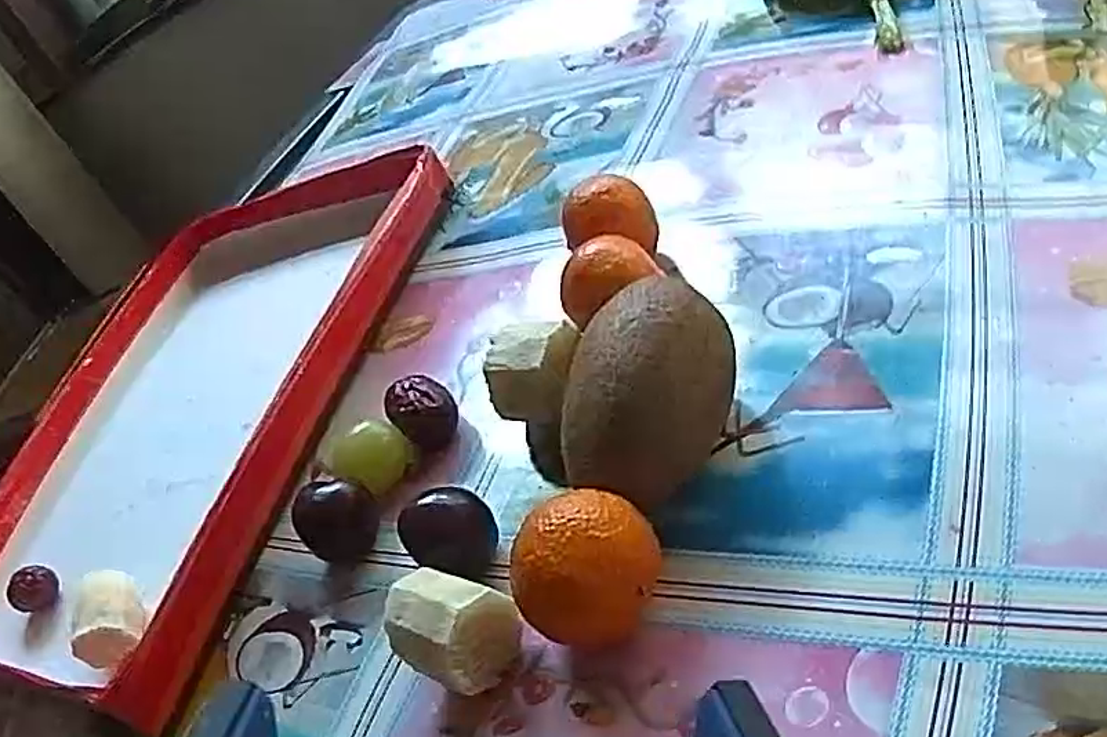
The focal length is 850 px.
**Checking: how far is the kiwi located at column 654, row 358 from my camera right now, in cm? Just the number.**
19.6

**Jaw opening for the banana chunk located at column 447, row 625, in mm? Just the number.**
34

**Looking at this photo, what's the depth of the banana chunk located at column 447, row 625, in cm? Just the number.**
19.3

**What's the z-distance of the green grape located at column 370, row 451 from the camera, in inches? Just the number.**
10.5

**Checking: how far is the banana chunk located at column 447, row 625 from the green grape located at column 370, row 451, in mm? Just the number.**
89

